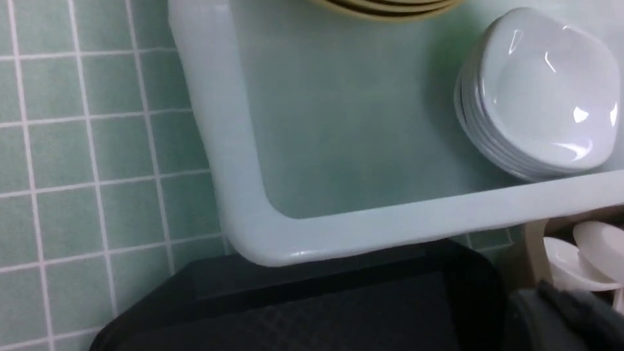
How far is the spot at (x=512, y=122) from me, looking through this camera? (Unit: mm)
In this image, the depth of the spot at (x=512, y=122) is roughly 434 mm.
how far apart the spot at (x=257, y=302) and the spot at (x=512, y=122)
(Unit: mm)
distance from the spot at (x=257, y=302) to the spot at (x=512, y=122) is roughly 225 mm
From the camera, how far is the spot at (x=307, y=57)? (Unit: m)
The distance from the camera to the spot at (x=307, y=57) is 0.47 m.
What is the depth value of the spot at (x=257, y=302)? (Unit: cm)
The spot at (x=257, y=302) is at a depth of 40 cm.
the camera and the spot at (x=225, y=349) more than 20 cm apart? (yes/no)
yes
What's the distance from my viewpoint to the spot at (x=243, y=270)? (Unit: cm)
Seen from the camera, the spot at (x=243, y=270) lies at a depth of 39 cm.
